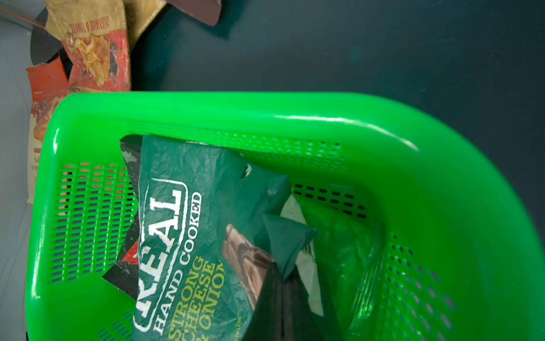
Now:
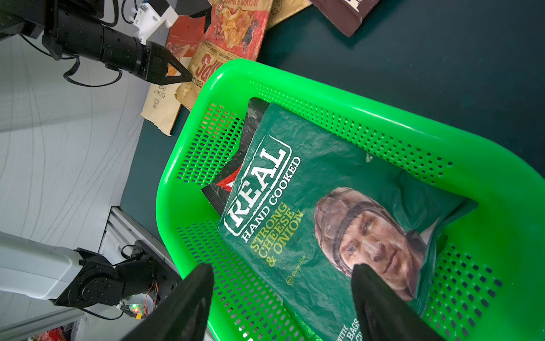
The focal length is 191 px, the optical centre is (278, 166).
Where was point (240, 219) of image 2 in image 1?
[147, 304]
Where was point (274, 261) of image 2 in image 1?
[206, 339]
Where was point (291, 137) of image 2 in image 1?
[180, 170]
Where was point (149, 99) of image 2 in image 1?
[30, 179]
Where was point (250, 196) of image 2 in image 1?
[154, 265]
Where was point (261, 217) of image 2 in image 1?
[174, 289]
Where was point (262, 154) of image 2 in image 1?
[153, 205]
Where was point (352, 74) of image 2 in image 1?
[235, 67]
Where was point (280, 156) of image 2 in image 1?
[176, 198]
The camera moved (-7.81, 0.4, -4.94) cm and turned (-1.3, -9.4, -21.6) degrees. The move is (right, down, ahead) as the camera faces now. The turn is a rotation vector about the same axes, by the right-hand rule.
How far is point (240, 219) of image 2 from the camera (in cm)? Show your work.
Same point in image 1: (147, 304)
Lens distortion: small, but non-square pixels can throw off triangulation
Estimated depth ~ 25.6 cm
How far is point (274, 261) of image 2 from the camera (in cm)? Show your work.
Same point in image 1: (206, 339)
Lens distortion: small, but non-square pixels can throw off triangulation
Estimated depth ~ 22.9 cm
